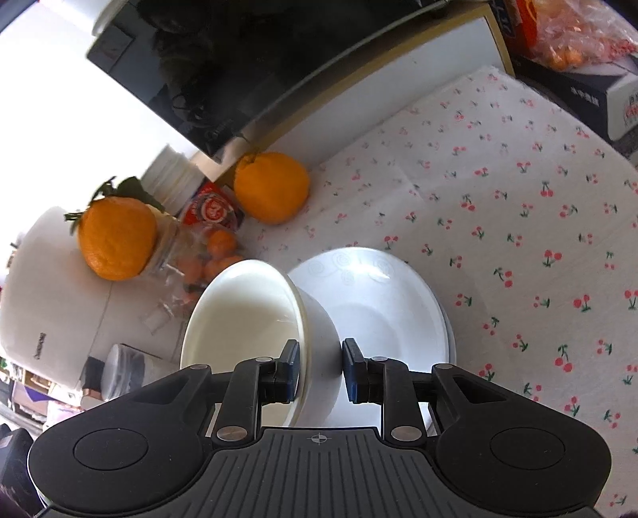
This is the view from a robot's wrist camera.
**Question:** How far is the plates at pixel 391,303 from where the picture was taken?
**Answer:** Depth: 20.5 cm.

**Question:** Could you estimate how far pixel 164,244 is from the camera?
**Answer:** I'd say 29.6 cm.

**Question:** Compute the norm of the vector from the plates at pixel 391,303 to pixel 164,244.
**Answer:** About 24.6 cm, straight-line.

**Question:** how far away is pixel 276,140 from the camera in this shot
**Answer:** The depth is 39.0 cm.

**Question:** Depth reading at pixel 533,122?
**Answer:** Close to 21.8 cm.

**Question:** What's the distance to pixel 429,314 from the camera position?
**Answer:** The depth is 16.5 cm.

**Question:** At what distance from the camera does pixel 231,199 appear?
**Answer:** The depth is 43.2 cm.

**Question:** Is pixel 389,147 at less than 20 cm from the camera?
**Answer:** no

